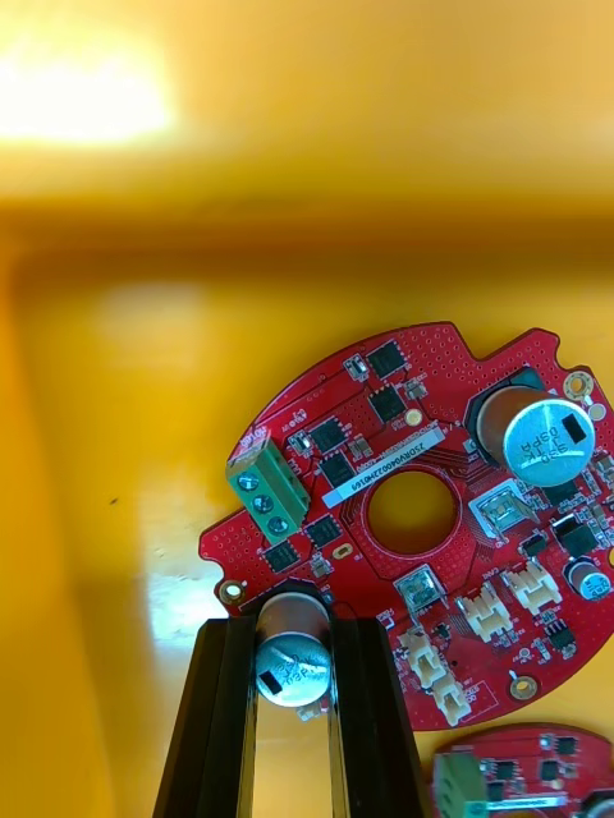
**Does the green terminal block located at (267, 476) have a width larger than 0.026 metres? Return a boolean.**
False

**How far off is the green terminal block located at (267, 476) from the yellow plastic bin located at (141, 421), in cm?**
About 3.0 centimetres apart.

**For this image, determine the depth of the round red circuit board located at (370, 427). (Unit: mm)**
The depth is 110 millimetres.

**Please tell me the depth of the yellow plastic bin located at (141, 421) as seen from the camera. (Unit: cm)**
About 10.9 centimetres from the camera.

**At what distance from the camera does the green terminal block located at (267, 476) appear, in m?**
Maybe 0.104 metres.

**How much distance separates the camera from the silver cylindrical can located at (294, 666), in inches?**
3.8 inches from the camera.

